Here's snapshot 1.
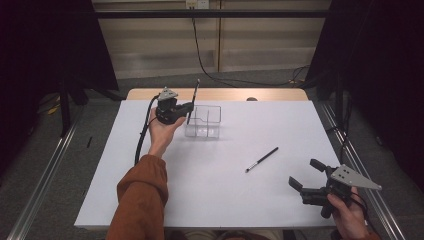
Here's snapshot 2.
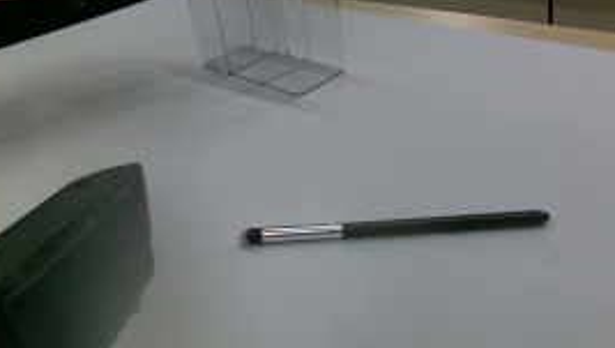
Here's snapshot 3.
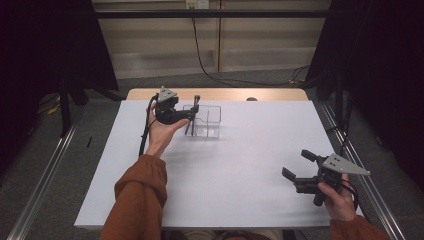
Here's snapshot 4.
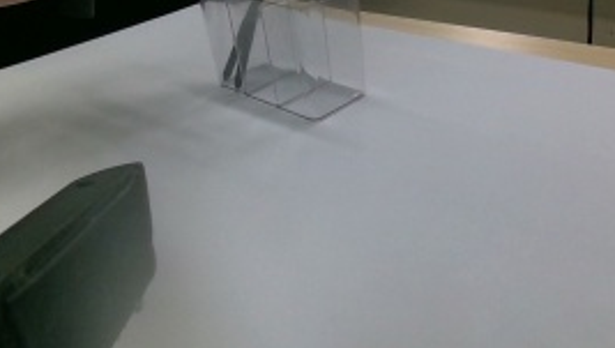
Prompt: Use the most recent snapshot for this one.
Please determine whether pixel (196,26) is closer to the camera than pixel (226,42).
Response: no

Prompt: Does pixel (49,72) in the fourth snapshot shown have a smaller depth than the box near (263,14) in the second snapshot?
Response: no

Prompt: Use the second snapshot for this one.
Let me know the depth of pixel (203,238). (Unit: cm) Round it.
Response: 26 centimeters

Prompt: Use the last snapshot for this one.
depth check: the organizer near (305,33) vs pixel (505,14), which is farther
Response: pixel (505,14)

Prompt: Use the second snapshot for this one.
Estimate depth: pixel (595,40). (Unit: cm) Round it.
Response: 46 centimeters

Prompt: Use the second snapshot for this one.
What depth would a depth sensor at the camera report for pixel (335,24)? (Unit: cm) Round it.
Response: 39 centimeters

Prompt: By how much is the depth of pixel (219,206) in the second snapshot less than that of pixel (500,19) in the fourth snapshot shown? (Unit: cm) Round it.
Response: 121 centimeters

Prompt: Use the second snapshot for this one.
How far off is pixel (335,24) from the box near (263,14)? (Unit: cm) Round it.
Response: 6 centimeters

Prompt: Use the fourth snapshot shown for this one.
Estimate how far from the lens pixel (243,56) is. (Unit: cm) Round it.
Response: 39 centimeters

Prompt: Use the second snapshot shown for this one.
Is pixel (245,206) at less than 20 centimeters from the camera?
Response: no

